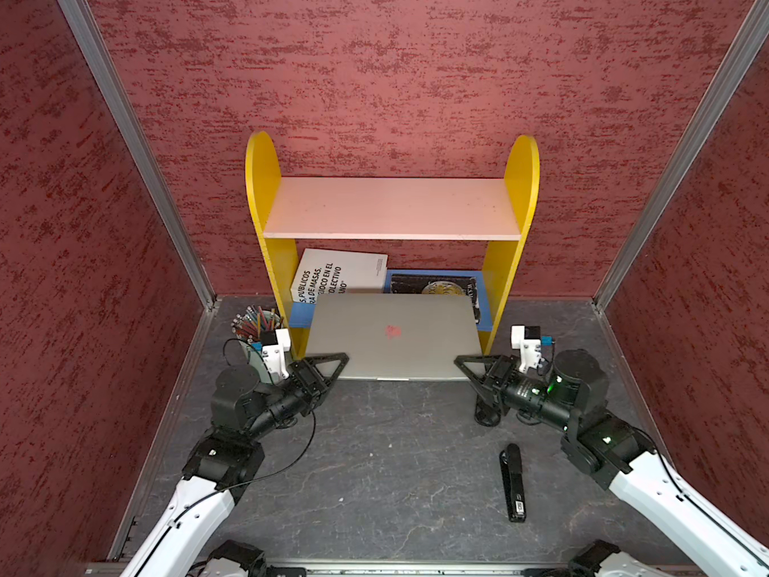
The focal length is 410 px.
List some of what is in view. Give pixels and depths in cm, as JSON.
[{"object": "black stapler", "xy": [516, 507], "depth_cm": 82.1}]
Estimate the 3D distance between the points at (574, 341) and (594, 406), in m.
0.653
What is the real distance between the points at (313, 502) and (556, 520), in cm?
50.1
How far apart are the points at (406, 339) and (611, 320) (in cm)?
83.1
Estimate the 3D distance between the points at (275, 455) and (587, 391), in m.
0.677
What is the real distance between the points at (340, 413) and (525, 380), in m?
0.502
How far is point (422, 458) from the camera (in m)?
0.923
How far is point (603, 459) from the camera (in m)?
0.514
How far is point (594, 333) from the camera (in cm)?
117.5
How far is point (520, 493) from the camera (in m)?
0.838
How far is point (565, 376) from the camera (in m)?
0.529
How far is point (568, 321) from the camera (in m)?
1.186
